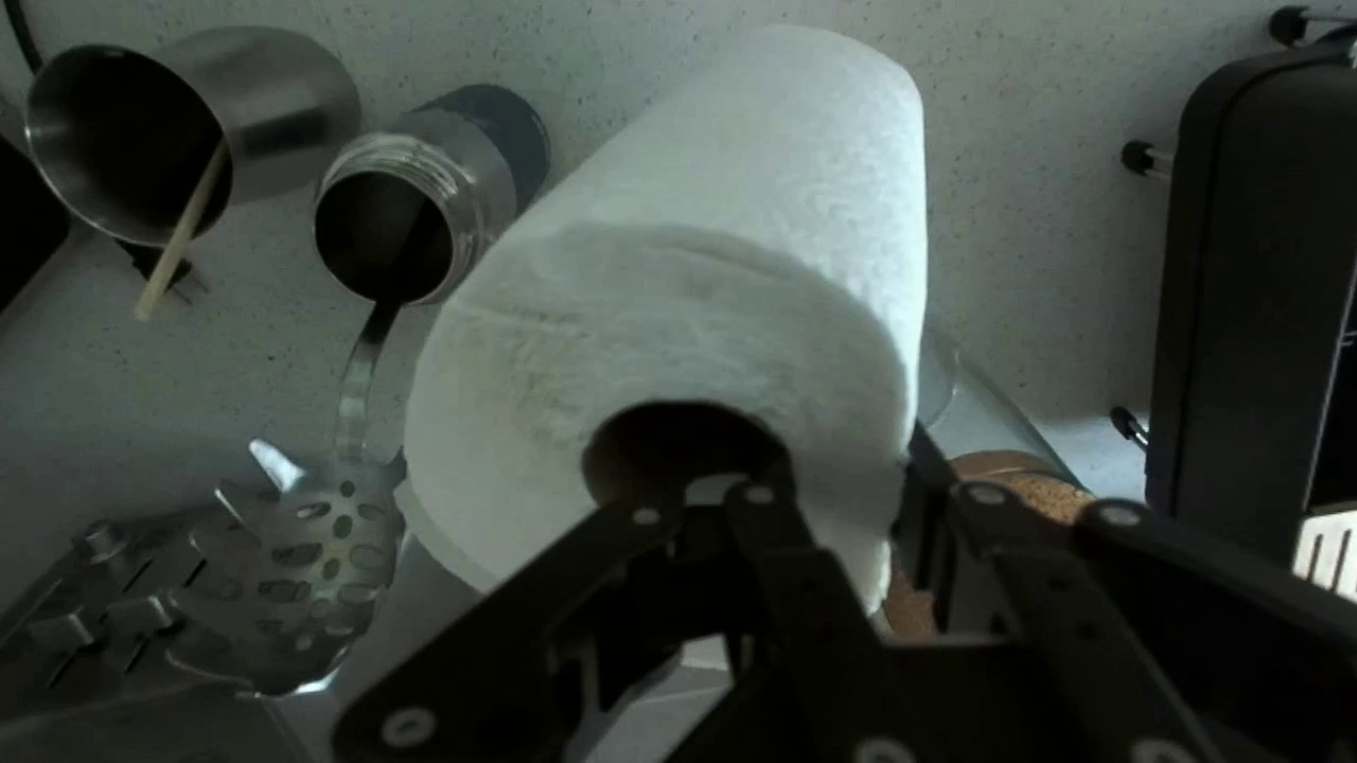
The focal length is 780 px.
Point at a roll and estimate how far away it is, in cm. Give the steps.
Location: (690, 264)
Edge pixels: (452, 296), (923, 325)
Span in pixels = √((923 − 452)² + (325 − 296)²) = 472 px
Physical span ≈ 8.9 cm
Depth = focal length × physical span ÷ span in pixels = 780 × 8.9 ÷ 472 = 14.7 cm
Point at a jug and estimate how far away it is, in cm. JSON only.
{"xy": [278, 108], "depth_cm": 37.2}
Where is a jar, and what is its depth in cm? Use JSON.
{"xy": [1008, 459], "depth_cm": 36.0}
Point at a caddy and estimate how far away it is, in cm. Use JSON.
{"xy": [1240, 298], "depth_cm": 40.1}
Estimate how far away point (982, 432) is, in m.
0.399
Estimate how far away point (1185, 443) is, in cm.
47.9
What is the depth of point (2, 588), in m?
0.611
